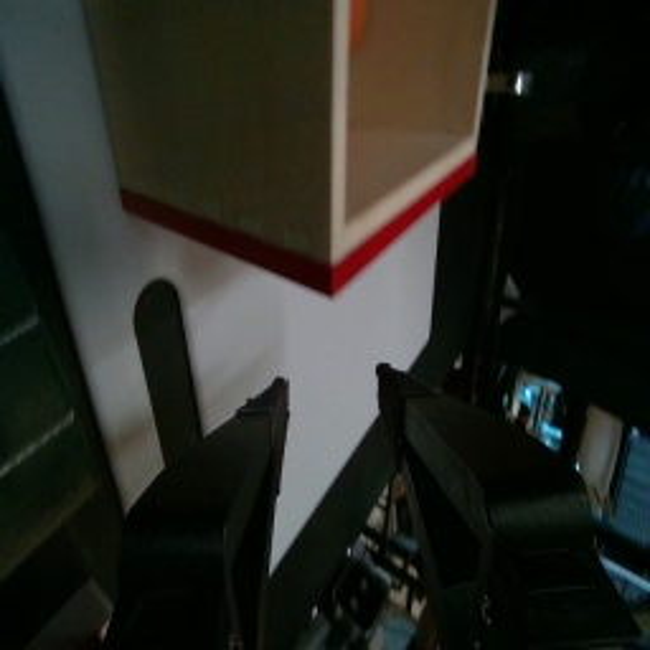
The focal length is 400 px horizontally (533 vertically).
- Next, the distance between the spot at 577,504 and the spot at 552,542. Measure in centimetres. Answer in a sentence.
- In the real scene, the spot at 577,504 and the spot at 552,542 are separated by 0.7 centimetres, point to point.
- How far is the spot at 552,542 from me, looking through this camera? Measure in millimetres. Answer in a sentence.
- Measured from the camera, the spot at 552,542 is 71 millimetres away.
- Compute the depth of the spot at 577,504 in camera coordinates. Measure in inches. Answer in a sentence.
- The spot at 577,504 is at a depth of 2.8 inches.
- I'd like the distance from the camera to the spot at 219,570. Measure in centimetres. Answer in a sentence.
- The spot at 219,570 sits 6.9 centimetres from the camera.
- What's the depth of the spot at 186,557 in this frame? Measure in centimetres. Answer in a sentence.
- From where the picture was taken, the spot at 186,557 is about 6.9 centimetres away.
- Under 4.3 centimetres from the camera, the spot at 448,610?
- nope
